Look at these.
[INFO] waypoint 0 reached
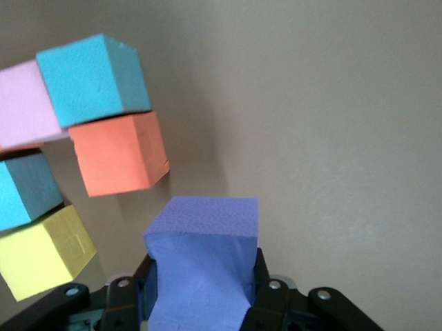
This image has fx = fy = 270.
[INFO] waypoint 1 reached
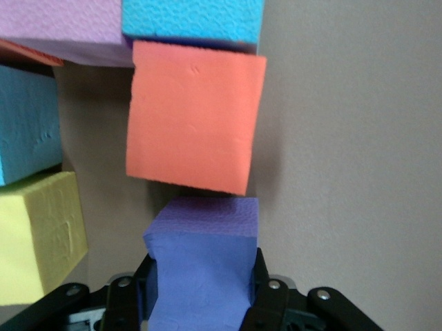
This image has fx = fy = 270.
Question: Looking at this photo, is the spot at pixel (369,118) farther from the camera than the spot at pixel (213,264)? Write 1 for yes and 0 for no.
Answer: 1

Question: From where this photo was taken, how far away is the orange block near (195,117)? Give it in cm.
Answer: Around 11.8 cm.

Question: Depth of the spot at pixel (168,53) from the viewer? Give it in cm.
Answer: Around 11.3 cm.

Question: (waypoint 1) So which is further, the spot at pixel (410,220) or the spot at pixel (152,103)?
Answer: The spot at pixel (410,220).

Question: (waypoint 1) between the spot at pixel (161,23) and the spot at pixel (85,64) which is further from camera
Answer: The spot at pixel (85,64).

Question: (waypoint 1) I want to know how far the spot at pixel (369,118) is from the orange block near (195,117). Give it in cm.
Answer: Around 11.5 cm.

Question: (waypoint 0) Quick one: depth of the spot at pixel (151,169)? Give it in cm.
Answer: Around 23.2 cm.

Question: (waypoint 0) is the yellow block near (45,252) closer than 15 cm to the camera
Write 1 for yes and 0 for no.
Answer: 0

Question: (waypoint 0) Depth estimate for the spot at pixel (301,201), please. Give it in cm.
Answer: Around 27.5 cm.

